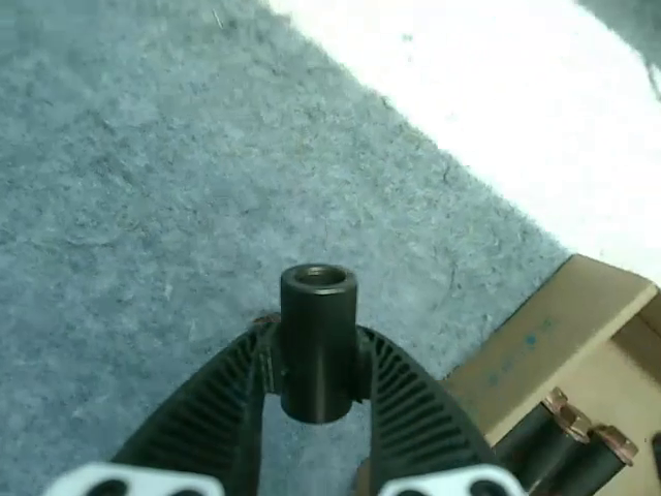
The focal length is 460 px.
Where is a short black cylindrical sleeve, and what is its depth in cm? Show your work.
Pixel: (318, 351)
Opposite edges: (318, 265), (318, 423)
Span in pixels = 423 − 265 = 158 px
Actual span ≈ 3.8 cm
Distance from the camera = focal length × actual span ÷ span in pixels = 460 × 3.8 ÷ 158 = 11.1 cm
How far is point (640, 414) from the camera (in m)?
0.232
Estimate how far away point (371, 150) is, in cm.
20.6
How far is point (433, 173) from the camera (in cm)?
20.9
